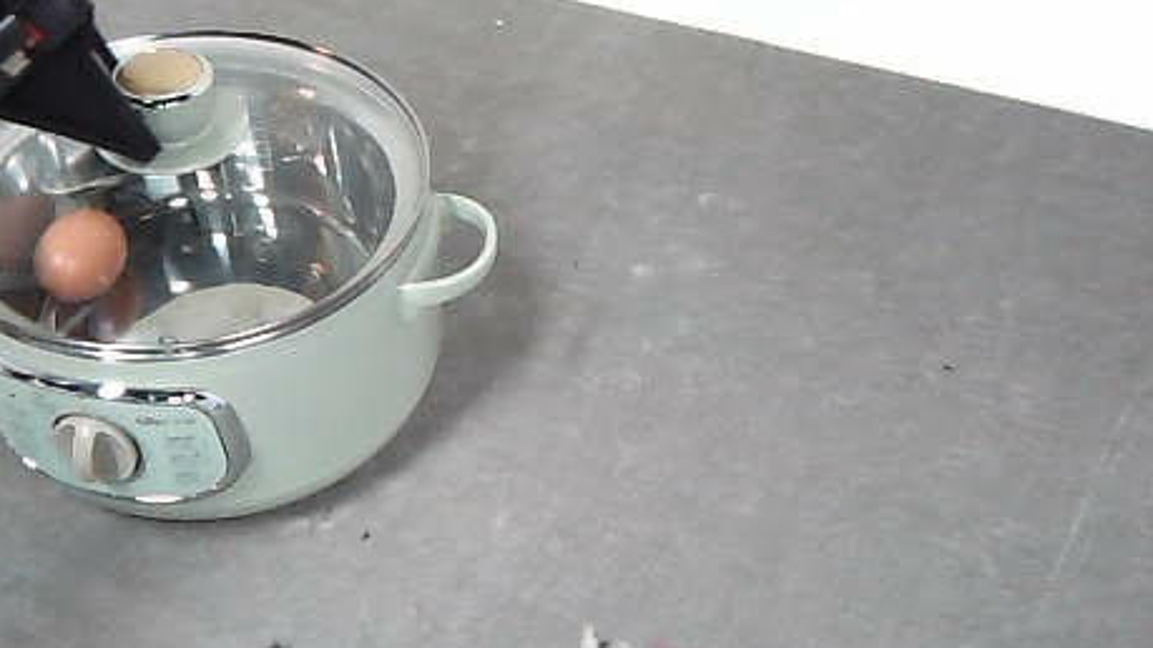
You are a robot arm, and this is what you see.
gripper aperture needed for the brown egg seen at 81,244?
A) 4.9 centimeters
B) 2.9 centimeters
A
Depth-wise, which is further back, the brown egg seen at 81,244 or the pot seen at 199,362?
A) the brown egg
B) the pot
A
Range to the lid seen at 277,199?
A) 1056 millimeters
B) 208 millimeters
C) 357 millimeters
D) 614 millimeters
D
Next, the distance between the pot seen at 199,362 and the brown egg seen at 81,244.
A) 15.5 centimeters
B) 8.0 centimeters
A
